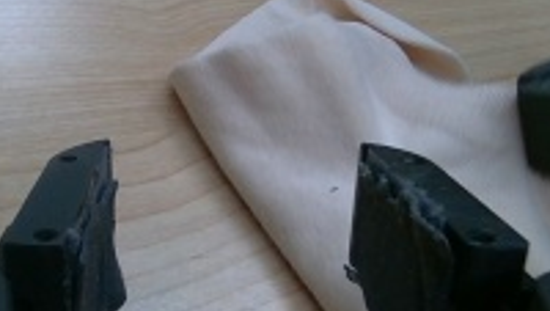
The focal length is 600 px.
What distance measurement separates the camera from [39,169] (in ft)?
0.432

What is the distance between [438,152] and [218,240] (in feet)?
0.202

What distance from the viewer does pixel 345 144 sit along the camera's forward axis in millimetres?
155

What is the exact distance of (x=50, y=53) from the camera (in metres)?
0.156

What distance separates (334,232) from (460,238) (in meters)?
0.064

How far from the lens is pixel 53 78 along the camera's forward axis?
151 millimetres

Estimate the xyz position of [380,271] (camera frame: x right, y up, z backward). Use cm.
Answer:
(1.6, -1.8, -9.6)

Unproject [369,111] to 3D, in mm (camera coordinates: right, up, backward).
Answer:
(23, 11, -160)

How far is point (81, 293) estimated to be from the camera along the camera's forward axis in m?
0.065

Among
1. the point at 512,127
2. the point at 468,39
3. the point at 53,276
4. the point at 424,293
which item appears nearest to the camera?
the point at 53,276

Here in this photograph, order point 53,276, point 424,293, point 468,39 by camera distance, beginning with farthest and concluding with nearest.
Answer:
point 468,39
point 424,293
point 53,276

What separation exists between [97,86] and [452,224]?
0.108 metres

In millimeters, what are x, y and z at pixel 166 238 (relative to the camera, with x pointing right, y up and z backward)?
(-25, -19, -134)

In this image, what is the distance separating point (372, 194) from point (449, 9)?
17.8 cm

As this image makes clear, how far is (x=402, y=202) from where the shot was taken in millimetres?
87

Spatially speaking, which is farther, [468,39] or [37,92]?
[468,39]

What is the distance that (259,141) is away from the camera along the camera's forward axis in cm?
15.2

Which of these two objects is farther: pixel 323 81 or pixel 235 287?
pixel 323 81

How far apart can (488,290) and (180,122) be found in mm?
101

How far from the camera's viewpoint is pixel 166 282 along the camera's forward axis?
0.415ft

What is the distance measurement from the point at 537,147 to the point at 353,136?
0.136 feet

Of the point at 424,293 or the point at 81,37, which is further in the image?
the point at 81,37

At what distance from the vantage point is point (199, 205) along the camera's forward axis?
0.143m
